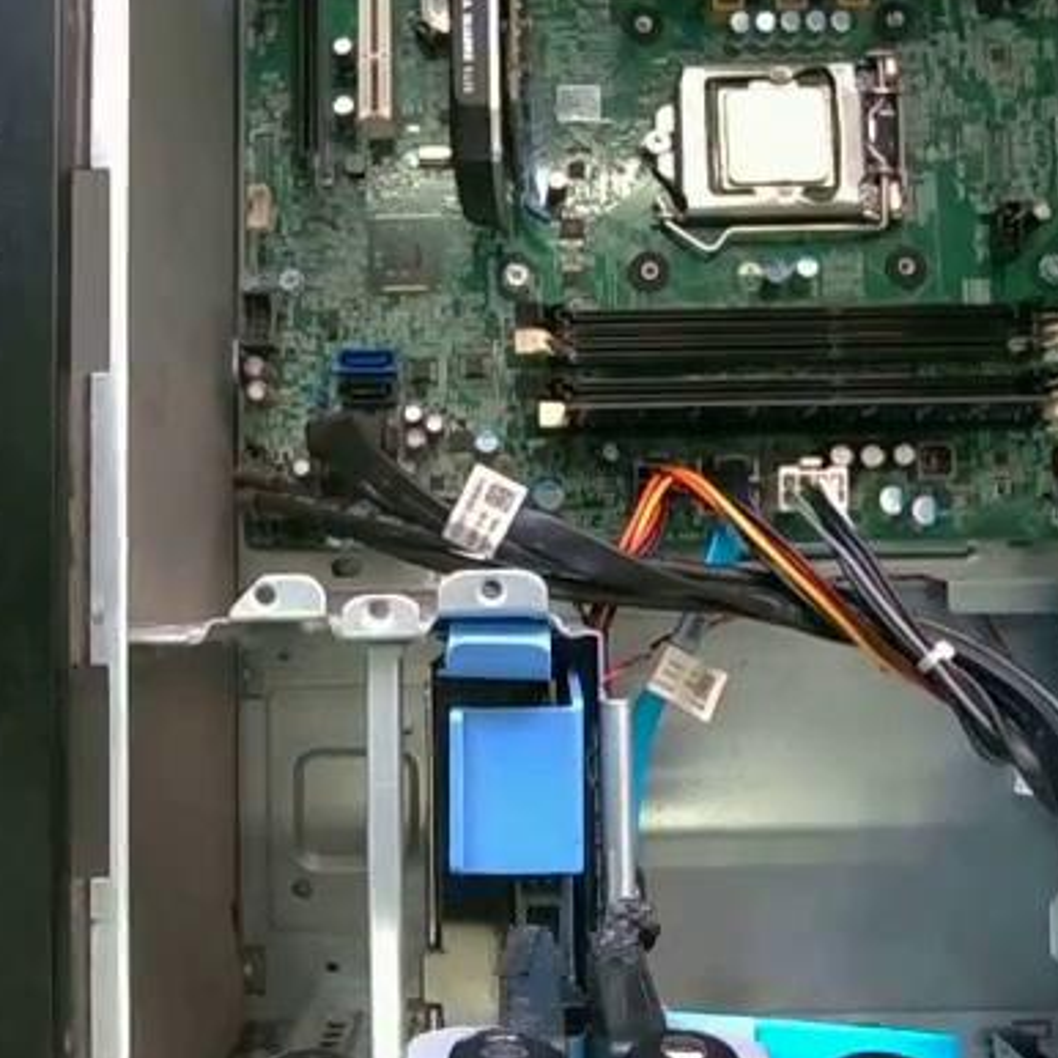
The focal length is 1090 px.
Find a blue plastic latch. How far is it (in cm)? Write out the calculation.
Location: (516, 790)
Opposite edges: (516, 708), (516, 875)
Span in pixels = 875 − 708 = 167 px
Actual span ≈ 2.6 cm
Distance from the camera = focal length × actual span ÷ span in pixels = 1090 × 2.6 ÷ 167 = 17.0 cm
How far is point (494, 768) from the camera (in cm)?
17.1
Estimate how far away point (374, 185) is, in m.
0.32
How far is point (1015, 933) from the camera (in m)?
0.32
